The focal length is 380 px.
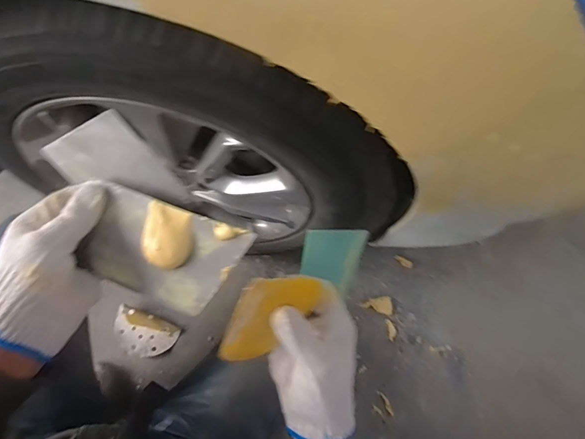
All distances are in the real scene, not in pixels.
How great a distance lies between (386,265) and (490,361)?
0.336 meters

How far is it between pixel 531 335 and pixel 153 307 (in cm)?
86.5

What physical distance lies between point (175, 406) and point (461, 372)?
638 millimetres

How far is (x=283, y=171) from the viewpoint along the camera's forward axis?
1.827 feet

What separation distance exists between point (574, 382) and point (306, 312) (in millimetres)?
852

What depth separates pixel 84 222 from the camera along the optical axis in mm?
279

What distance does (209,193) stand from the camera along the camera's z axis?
26.44 inches

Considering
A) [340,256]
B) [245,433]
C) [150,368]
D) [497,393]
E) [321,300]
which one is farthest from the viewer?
[497,393]

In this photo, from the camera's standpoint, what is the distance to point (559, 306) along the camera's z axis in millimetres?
918

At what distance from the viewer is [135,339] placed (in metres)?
0.818

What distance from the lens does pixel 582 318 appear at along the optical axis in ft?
2.941

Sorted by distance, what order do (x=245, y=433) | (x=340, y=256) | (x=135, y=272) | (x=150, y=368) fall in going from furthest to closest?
(x=150, y=368), (x=340, y=256), (x=245, y=433), (x=135, y=272)

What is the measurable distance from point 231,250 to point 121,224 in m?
0.092

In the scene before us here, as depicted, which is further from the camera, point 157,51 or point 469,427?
point 469,427

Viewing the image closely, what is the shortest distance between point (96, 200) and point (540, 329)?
0.996 metres

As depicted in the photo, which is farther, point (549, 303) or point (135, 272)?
point (549, 303)

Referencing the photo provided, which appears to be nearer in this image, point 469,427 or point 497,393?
point 469,427

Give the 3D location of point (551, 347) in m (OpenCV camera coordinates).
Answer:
(0.575, 0.285, 0.908)

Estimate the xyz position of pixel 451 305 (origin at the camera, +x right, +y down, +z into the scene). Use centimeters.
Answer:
(39.6, 21.7, 100.0)

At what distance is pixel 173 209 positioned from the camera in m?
0.284

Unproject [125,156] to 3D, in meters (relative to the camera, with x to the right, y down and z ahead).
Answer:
(-0.139, -0.052, 0.306)

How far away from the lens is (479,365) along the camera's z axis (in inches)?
37.66

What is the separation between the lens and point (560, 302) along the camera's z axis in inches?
36.15
